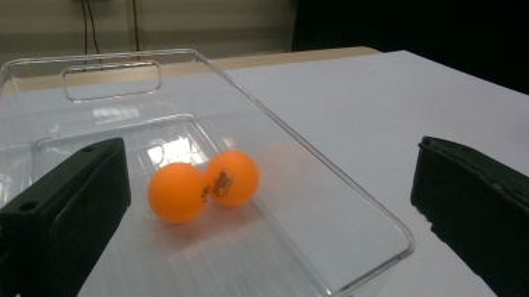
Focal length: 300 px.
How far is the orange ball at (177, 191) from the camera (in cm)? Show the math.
Real size ≈ 3.8 cm
Endpoints: (177, 163), (177, 222)
Size in pixels = 222 - 163 = 59 px
Depth = focal length * real size / size in pixels = 300 * 3.8 / 59 = 19.3 cm
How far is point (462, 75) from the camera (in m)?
0.56
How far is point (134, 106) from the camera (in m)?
0.35
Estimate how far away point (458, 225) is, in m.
0.07
